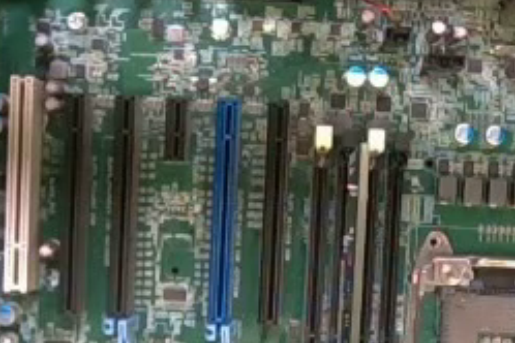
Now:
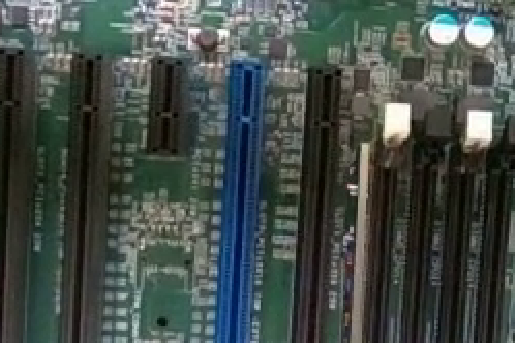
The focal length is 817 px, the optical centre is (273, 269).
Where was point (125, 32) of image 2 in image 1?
[148, 80]
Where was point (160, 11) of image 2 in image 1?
[171, 66]
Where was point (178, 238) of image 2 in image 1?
[185, 215]
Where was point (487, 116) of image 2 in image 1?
[382, 133]
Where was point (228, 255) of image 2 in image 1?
[217, 225]
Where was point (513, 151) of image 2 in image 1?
[400, 155]
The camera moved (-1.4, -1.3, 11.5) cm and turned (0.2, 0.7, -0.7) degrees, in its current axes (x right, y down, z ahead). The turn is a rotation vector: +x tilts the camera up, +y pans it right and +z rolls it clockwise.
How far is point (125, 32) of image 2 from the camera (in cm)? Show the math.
Same point in image 1: (148, 80)
Lens distortion: small
Without the rotation = (148, 80) rotated by (-0.2, -0.7, 0.7) degrees = (140, 81)
Parallax in y = 81 − 32 = 49 px
Pixels from centre = 81 − 269 = -188 px
Depth = (focal length × move down − pixels from centre × move ahead) ÷ parallax = (817 × (-1.3) − (-188) × 11.5) ÷ 49 = (-1062.1 − (-2162)) ÷ 49 = 1099.9 ÷ 49 = 22.4 cm
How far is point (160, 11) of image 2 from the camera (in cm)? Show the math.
Same point in image 1: (171, 66)
Lens distortion: small
Without the rotation = (171, 66) rotated by (-0.2, -0.7, 0.7) degrees = (163, 67)
Parallax in y = 67 − 11 = 56 px
Pixels from centre = 67 − 269 = -202 px
Depth = (focal length × move down − pixels from centre × move ahead) ÷ parallax = (817 × (-1.3) − (-202) × 11.5) ÷ 56 = (-1062.1 − (-2323)) ÷ 56 = 1260.9 ÷ 56 = 22.5 cm
